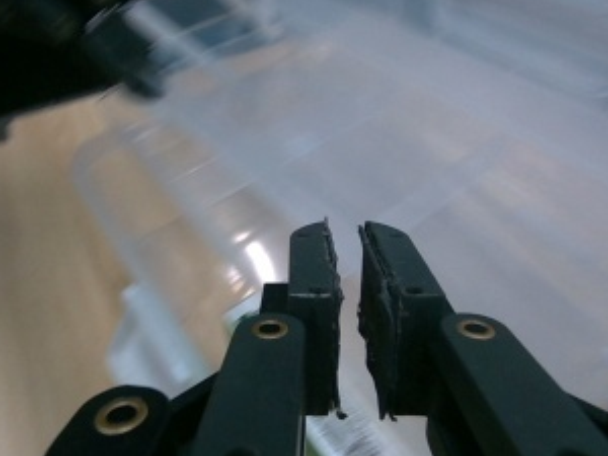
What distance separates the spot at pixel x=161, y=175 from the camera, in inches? 16.9
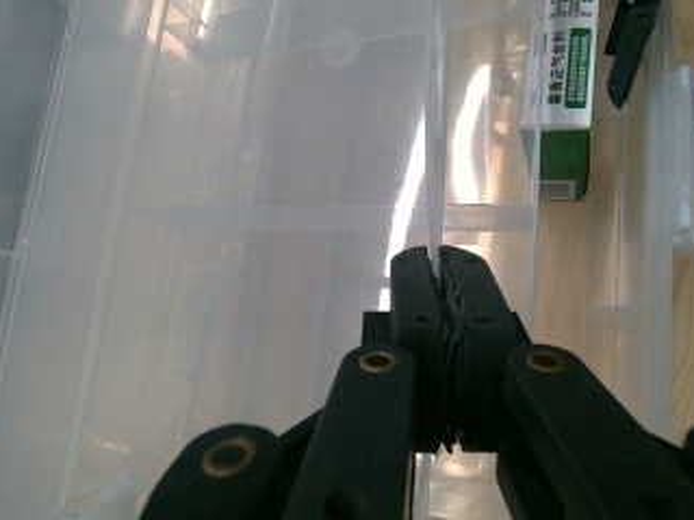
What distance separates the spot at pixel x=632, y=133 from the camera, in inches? 10.0
